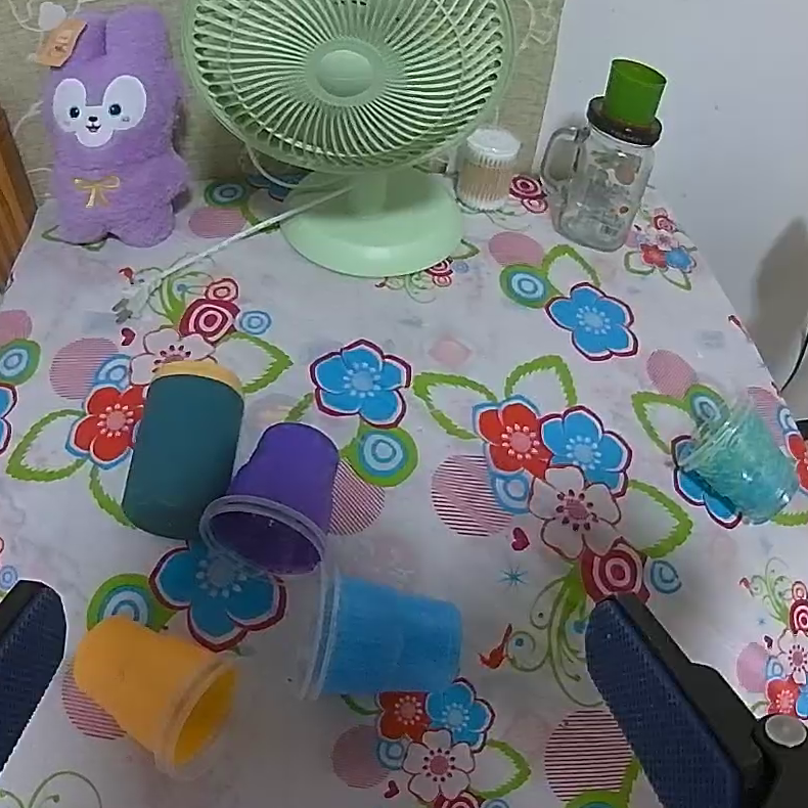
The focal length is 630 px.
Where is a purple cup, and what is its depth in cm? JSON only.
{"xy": [289, 470], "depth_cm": 36.8}
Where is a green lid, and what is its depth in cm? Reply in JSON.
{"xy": [635, 87], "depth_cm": 45.2}
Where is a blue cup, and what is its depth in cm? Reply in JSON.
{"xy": [379, 637], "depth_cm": 30.4}
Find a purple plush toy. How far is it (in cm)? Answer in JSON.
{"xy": [113, 101], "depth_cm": 49.2}
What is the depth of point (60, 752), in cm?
31.5
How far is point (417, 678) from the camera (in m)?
0.31
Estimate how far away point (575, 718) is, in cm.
32.8
